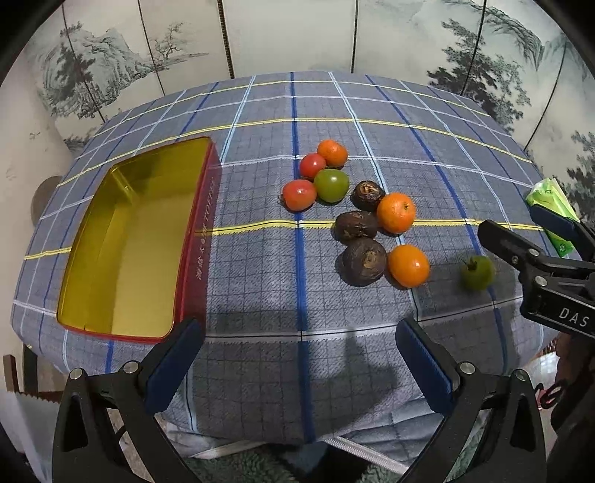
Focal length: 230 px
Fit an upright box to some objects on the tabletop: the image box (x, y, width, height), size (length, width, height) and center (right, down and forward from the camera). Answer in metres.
dark brown dried fruit: [341, 238, 46, 49], [0.039, 0.031, 0.031], [0.056, 0.021, 0.187] m
red tomato: [282, 179, 35, 32], [0.033, 0.025, 0.027], [0.002, -0.044, 0.230] m
green tomato: [313, 168, 36, 35], [0.034, 0.026, 0.031], [0.035, -0.054, 0.233] m

